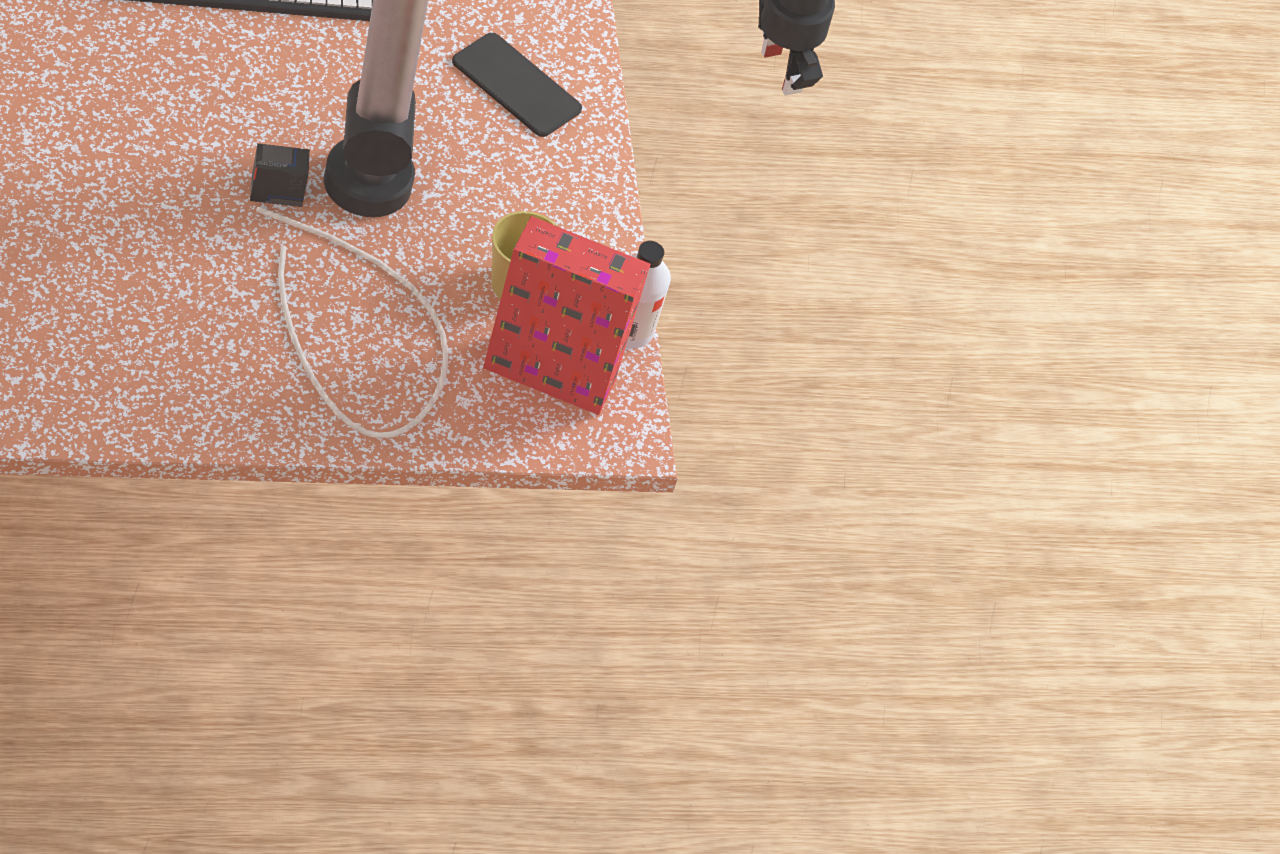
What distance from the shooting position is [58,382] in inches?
177.23

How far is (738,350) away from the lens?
5.511m

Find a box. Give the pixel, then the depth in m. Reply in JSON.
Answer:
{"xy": [279, 175], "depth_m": 4.678}

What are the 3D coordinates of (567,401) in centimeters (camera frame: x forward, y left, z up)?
(461.9, 8.3, 2.9)

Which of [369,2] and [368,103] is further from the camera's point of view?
[369,2]

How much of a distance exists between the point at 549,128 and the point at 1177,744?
1.186 m

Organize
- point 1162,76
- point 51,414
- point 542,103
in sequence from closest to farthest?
1. point 51,414
2. point 542,103
3. point 1162,76

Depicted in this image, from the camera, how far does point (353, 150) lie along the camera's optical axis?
4650 millimetres

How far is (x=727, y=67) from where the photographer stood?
19.132ft

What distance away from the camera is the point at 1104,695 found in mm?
5272

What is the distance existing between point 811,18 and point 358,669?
110.7 cm

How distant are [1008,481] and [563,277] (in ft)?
3.870

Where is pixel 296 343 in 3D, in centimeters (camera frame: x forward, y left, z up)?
(459.1, 39.2, 9.5)

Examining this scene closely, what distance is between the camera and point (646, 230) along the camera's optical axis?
5.612m

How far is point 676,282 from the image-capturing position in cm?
556.5

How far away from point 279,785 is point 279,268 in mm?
691

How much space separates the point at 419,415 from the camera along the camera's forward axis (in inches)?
179.58

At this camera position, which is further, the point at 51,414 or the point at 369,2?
the point at 369,2
